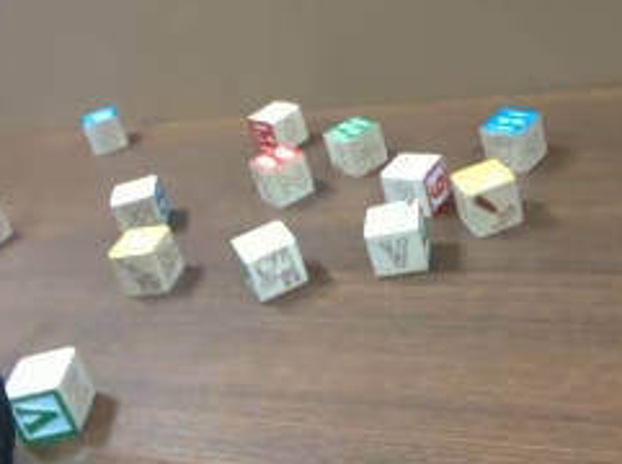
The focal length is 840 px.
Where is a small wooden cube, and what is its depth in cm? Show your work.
Pixel: (486, 181)
Opposite edges: (477, 166), (498, 230)
Span in the image = sqrt((498 - 477)^2 + (230 - 166)^2) = 67 px
True span ≈ 3.8 cm
Distance = focal length * true span / span in the image = 840 * 3.8 / 67 = 47.6 cm
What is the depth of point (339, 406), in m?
0.373
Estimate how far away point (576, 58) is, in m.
0.622
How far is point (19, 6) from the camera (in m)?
0.756
